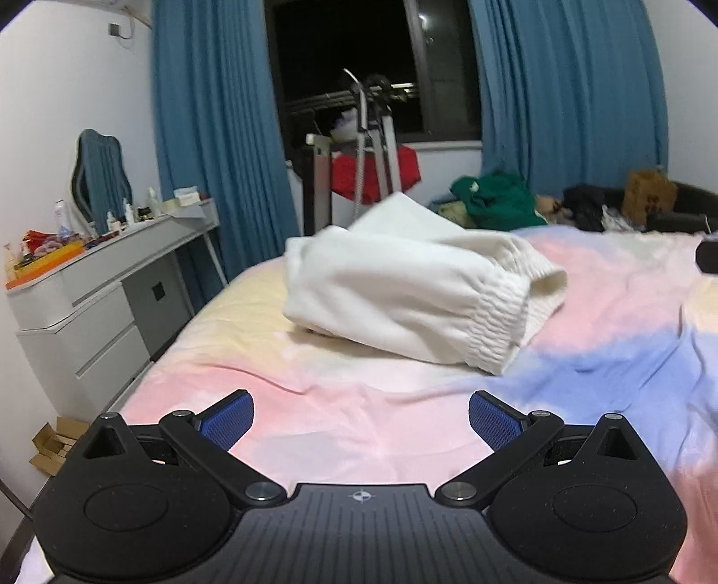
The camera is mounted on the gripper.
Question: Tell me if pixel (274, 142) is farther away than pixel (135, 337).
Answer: yep

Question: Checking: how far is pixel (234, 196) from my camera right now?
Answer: ~6.1 feet

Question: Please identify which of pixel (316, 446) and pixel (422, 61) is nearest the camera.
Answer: pixel (316, 446)

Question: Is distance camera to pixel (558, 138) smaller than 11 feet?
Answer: yep

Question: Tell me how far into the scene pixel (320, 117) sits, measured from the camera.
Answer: ~6.2 feet

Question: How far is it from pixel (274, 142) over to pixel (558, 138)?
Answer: ~5.3 feet

